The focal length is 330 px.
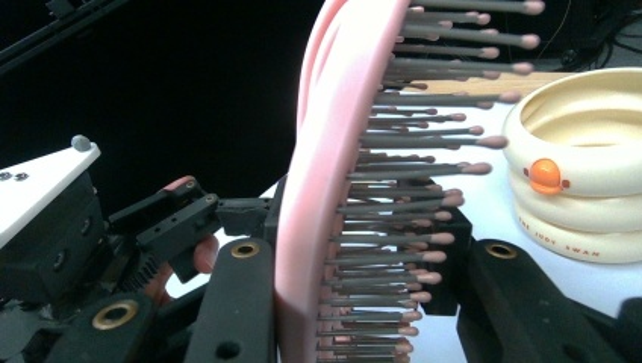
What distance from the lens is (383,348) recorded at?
0.08 meters

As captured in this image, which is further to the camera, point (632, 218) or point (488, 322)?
point (632, 218)

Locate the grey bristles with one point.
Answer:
(402, 188)

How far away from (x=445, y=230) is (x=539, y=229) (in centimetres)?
20.3

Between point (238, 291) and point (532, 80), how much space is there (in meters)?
0.48

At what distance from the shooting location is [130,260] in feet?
0.55

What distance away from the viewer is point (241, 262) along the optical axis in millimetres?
70

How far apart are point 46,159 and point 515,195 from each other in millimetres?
279

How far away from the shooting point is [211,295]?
60mm

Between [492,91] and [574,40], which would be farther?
[574,40]

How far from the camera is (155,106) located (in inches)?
37.68

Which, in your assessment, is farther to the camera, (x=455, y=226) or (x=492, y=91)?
(x=492, y=91)

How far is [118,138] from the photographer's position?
0.93 meters

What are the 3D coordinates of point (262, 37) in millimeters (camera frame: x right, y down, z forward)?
(-186, -465, 1061)

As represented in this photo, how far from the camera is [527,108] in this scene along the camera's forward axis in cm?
23.1

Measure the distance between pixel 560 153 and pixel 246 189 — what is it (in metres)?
1.10

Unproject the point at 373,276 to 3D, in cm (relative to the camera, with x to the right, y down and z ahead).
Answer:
(1.2, 2.1, 7.3)

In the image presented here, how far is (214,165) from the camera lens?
1.11 m
